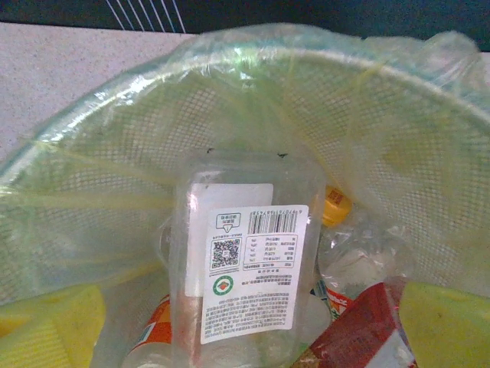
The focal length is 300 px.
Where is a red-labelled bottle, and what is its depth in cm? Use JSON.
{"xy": [367, 322], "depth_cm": 15.0}
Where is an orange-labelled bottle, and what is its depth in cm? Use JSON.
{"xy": [149, 337], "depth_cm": 21.7}
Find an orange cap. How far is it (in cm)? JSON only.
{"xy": [334, 208], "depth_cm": 22.0}
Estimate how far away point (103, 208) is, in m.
0.171
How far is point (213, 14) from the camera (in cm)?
44.7
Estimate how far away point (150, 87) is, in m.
0.135
